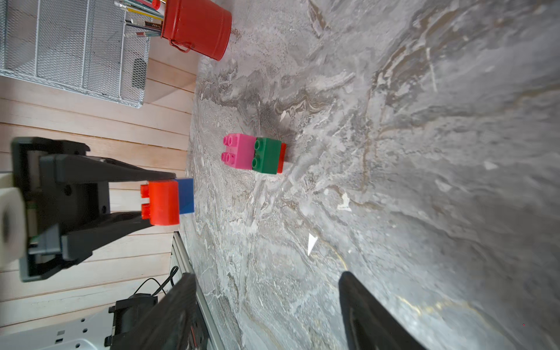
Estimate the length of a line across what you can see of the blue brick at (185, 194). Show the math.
Actual size ≈ 3.0 cm
Edge pixels: (184, 178), (188, 213)
Size in the image = √((188 − 184)² + (213 − 178)²) = 35 px
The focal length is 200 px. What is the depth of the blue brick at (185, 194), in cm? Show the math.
Distance from the camera = focal length × actual size ÷ size in the image = 200 × 3.0 ÷ 35 = 17.1 cm
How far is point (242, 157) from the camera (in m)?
0.193
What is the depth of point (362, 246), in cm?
14.0
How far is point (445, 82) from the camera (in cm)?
10.8
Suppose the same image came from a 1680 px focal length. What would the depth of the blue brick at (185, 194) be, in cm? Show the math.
Distance from the camera = focal length × actual size ÷ size in the image = 1680 × 3.0 ÷ 35 = 144.0 cm
